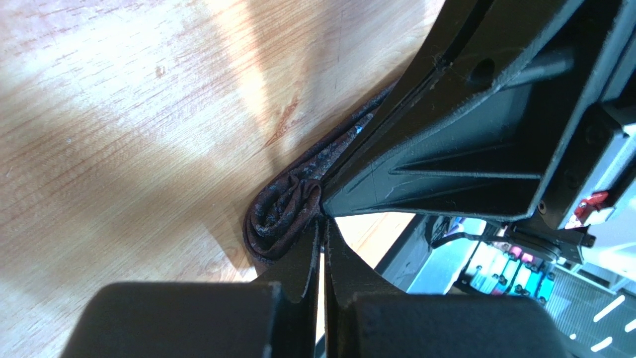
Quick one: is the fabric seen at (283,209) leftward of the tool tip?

yep

